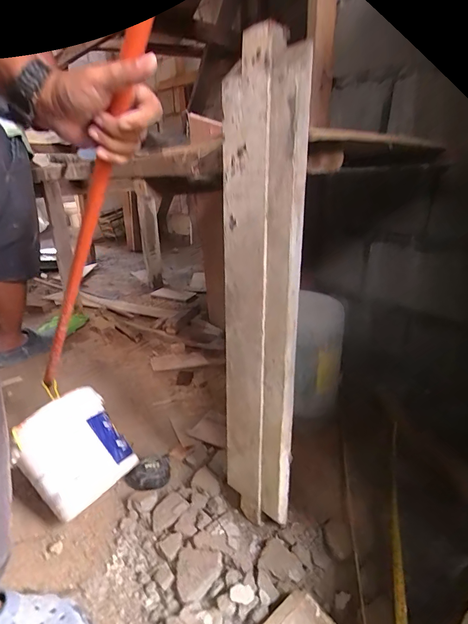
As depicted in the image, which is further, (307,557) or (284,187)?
(307,557)

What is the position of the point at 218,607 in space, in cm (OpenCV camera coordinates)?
(-2.5, 46.9, 55.7)

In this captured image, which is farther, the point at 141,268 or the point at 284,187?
the point at 141,268

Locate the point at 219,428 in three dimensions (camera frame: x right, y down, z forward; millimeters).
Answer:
(-39, 312, 941)

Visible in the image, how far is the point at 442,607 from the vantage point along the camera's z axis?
573mm

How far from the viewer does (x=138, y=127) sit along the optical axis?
0.373 meters

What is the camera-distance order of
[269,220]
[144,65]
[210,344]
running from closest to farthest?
[144,65], [269,220], [210,344]

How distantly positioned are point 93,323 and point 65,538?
3.259 feet

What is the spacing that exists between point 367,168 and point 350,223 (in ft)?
0.576

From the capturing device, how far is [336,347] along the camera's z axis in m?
0.906

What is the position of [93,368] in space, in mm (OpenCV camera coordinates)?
(-506, 205, 1267)

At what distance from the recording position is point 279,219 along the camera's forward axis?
0.501 metres

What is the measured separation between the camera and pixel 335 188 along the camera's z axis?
3.708 feet

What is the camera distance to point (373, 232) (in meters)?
1.056

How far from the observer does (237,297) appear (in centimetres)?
59.6

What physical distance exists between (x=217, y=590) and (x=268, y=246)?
22.53 inches

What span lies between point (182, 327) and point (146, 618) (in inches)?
40.13

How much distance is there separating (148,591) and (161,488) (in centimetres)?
20.4

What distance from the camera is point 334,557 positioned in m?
0.632

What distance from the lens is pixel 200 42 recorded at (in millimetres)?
1973

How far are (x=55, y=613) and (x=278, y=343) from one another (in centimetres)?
53.6

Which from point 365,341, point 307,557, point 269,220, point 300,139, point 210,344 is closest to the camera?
point 300,139

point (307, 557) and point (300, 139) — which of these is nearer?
point (300, 139)
